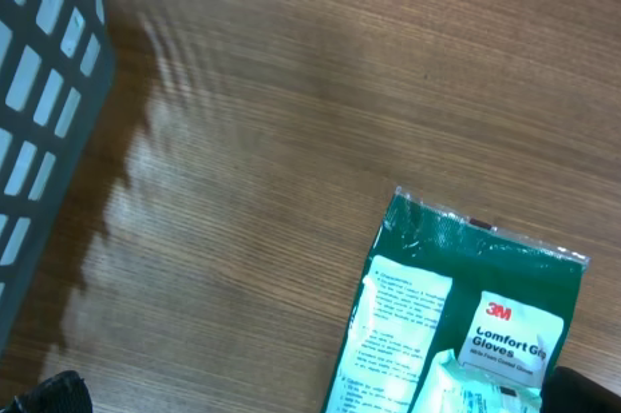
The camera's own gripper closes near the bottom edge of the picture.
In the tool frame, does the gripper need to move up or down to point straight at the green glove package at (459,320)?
down

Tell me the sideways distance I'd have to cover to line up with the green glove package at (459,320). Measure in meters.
0.089 right

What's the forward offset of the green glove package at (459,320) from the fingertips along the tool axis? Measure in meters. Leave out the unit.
0.152

